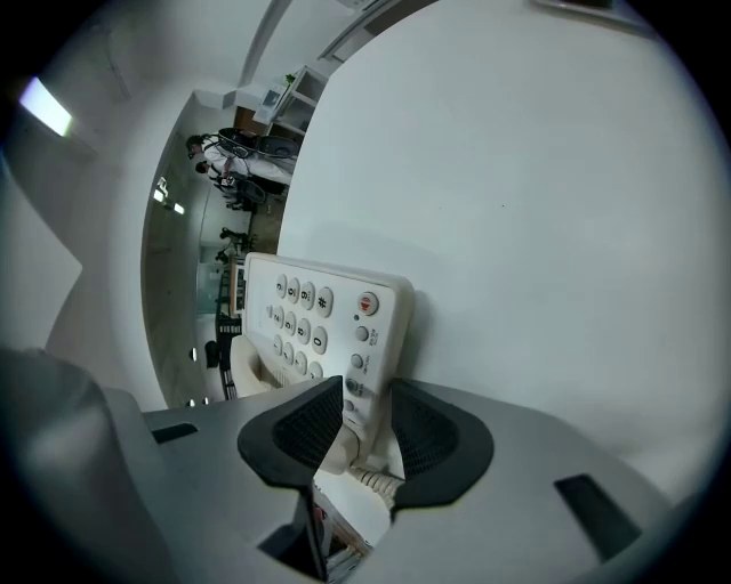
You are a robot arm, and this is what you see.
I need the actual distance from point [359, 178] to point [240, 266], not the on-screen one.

About 2.613 m apart.

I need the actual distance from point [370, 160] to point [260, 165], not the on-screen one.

About 2.108 m apart.

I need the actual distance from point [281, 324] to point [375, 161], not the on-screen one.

About 0.178 m apart.

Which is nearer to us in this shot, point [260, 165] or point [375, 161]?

Closer: point [375, 161]

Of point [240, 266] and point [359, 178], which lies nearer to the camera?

Point [359, 178] is closer.

